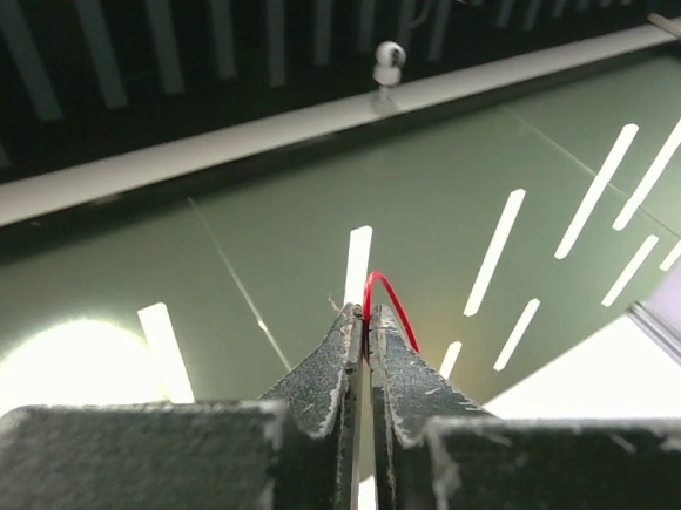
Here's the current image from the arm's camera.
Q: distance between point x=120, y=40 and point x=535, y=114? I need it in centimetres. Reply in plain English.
The real-world distance between point x=120, y=40 and point x=535, y=114 is approximately 129 cm.
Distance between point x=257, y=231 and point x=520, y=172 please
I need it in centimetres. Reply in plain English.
A string stretched from point x=257, y=231 to point x=520, y=172 would measure 80 cm.
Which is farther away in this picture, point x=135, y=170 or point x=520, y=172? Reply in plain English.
Seen from the camera, of point x=135, y=170 and point x=520, y=172 the further one is point x=520, y=172.
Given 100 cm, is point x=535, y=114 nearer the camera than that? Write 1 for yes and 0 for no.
0
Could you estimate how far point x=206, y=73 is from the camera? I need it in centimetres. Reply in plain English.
Seen from the camera, point x=206, y=73 lies at a depth of 129 cm.
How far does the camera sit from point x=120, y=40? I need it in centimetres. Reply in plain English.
The range from the camera to point x=120, y=40 is 114 cm.
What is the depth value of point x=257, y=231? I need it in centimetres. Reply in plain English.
The estimated depth of point x=257, y=231 from the camera is 123 cm.
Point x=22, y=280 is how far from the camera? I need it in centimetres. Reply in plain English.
From where the picture was taken, point x=22, y=280 is about 107 cm away.
